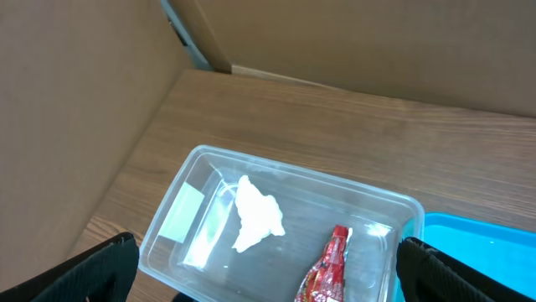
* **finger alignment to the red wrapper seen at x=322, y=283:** 2.8 inches to the right, 9.2 inches down
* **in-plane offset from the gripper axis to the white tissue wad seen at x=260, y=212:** 0.5 inches to the left, 7.0 inches down
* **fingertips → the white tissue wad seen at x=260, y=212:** 11.9 inches
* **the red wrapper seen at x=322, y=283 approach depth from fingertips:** 6.6 inches
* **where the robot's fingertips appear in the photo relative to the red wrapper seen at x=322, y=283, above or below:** above
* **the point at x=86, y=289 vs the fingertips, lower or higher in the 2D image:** lower
